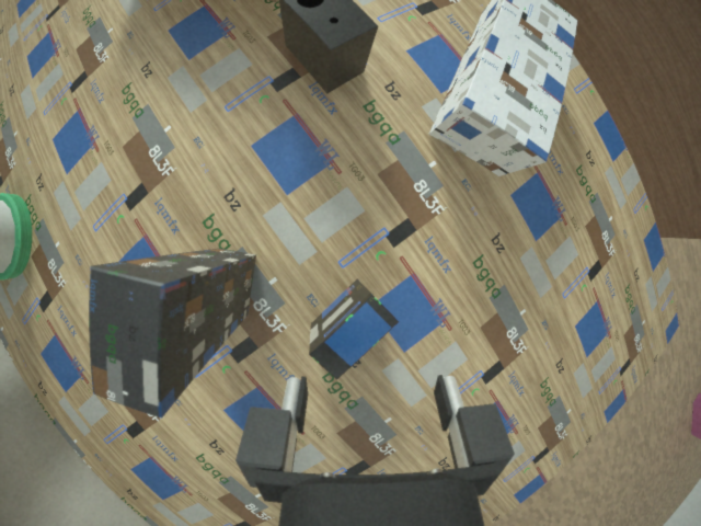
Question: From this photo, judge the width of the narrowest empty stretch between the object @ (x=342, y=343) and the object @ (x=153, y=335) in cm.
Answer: 5.0 centimeters

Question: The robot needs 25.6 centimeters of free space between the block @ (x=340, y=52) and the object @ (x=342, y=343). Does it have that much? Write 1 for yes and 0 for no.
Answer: 0

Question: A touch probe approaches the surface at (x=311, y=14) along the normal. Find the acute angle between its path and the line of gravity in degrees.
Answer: 0 deg

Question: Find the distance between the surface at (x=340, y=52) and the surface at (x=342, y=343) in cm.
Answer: 18.0 centimeters

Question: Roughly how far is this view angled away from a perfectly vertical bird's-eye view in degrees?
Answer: 7 deg

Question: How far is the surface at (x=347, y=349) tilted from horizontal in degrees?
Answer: 0 deg

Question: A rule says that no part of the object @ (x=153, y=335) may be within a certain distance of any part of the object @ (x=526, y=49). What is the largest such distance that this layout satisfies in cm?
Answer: 16.7 centimeters

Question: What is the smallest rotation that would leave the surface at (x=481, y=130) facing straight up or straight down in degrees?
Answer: 90 deg

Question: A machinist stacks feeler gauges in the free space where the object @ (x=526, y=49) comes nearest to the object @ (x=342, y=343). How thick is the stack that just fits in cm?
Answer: 13.1 centimeters

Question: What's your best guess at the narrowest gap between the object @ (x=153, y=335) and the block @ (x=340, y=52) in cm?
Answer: 13.9 centimeters

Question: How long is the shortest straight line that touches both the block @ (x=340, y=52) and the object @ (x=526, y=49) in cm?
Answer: 7.0 centimeters

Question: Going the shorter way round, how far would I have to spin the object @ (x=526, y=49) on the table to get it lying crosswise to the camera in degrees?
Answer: 65 deg

